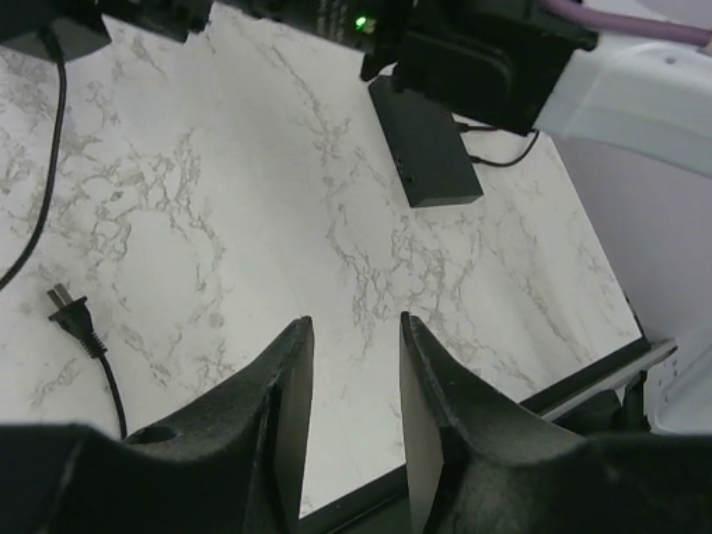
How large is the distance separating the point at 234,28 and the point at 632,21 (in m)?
0.432

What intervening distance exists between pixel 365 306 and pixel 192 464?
0.485 metres

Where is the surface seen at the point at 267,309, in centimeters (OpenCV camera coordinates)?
(-7.7, 3.6, 47.4)

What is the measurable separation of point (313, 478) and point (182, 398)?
12.4cm

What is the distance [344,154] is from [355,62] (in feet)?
0.456

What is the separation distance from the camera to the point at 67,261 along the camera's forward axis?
40.1 centimetres

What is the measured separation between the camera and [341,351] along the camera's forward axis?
0.499 m

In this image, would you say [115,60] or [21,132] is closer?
[21,132]

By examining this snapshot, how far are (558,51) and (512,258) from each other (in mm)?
459

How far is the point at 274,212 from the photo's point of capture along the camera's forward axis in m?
0.513

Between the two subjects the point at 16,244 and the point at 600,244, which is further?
the point at 600,244

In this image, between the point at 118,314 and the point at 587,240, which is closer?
the point at 118,314

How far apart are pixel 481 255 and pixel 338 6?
1.440ft

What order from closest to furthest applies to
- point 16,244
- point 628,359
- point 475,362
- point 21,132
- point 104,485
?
point 104,485
point 16,244
point 21,132
point 475,362
point 628,359

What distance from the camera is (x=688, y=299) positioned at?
78.9 cm

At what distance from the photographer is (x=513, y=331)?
0.633m

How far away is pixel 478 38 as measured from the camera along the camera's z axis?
243 millimetres

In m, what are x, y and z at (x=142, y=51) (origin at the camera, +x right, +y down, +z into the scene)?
(-0.195, -0.197, 0.498)

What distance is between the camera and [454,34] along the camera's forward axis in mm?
242

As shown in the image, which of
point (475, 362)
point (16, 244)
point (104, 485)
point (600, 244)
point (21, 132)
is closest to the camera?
point (104, 485)

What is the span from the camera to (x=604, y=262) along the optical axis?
78.8 cm

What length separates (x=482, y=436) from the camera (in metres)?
0.076

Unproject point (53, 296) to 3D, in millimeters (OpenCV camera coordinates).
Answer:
(-212, 21, 385)
